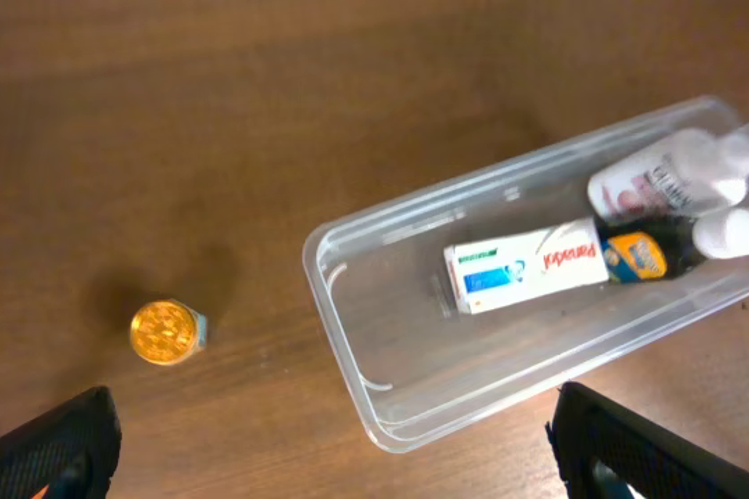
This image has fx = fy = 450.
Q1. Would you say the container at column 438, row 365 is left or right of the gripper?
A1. right

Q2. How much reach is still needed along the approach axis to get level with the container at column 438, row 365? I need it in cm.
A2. approx. 20.5 cm

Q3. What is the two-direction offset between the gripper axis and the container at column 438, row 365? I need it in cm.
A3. right: 7.8 cm, down: 16.3 cm

